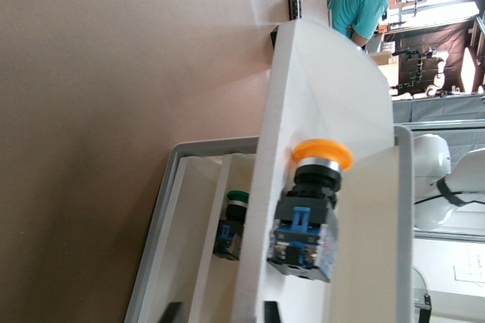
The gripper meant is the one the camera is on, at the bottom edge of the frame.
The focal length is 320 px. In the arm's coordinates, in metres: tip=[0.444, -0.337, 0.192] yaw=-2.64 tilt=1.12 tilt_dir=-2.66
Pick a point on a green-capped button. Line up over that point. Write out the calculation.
Green-capped button: pixel (231, 223)
Going straight down, the gripper lands at: (3, 269)
Error right in the picture ≈ 0.180 m
Error up in the picture ≈ 0.012 m
Picture right, in the arm's axes = (cos(yaw), sin(yaw)) = (cos(-2.64), sin(-2.64)) = (-0.877, -0.481)
Picture up, in the arm's axes = (-sin(yaw), cos(yaw)) = (0.481, -0.877)
Move = error right * picture right + error up * picture up = 0.180 * (-0.877, -0.481) + 0.012 * (0.481, -0.877) = (-0.152, -0.097) m
Target = tip + move = (0.444, -0.337) + (-0.152, -0.097) = (0.292, -0.434) m
Length of the move = sqrt((-0.152)^2 + (-0.097)^2) = 0.180 m
Lined up already (within 0.02 m)? 0.180 >= 0.02, so no
